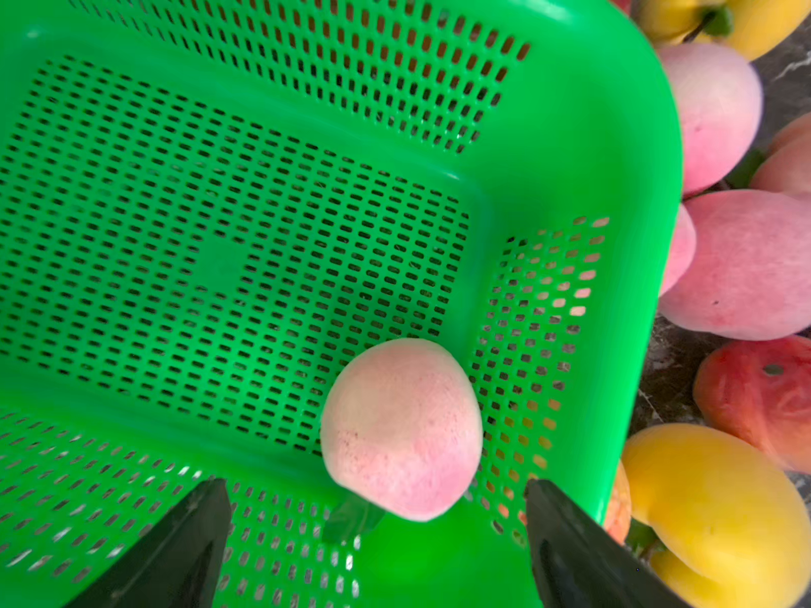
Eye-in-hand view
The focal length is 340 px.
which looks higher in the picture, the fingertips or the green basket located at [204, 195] the green basket located at [204, 195]
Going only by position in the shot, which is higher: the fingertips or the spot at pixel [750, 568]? the fingertips
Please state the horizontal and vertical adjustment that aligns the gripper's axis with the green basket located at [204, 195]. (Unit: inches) 4.0 in to the left and 2.0 in up
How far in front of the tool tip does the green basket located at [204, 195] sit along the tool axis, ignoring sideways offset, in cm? 14.7 cm
